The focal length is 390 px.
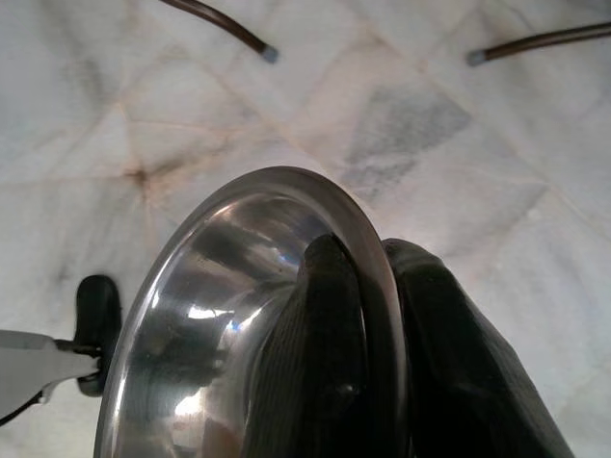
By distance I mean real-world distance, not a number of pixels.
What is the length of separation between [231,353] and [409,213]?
1.879ft

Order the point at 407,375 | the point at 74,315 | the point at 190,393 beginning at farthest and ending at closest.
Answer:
1. the point at 74,315
2. the point at 190,393
3. the point at 407,375

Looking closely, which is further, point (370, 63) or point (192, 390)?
point (370, 63)

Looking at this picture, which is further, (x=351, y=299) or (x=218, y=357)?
(x=218, y=357)

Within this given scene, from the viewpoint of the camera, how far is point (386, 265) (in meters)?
0.075

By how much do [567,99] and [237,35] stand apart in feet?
2.031

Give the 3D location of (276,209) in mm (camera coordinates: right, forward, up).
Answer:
(-10, 129, 7)

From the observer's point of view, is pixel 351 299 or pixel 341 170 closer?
pixel 351 299

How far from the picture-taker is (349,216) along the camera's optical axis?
9.0 centimetres

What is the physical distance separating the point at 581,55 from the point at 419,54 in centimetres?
34.7

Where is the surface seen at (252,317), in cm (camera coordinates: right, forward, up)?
(-2.2, 15.8, -3.6)

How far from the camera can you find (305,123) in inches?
27.18

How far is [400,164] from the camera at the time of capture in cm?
68.9

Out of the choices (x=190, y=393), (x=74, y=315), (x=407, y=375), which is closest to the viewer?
(x=407, y=375)

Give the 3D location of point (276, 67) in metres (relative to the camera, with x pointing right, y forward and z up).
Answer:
(-0.054, 0.696, 0.292)

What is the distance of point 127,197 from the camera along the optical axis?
0.679 meters

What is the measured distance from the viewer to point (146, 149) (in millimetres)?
684

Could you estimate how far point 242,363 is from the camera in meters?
0.156

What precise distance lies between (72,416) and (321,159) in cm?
61.6

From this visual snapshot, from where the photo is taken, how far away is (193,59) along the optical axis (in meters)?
0.696

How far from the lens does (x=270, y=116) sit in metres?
0.690

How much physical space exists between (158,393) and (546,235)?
2.383 feet

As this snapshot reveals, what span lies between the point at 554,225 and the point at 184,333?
72.6 cm
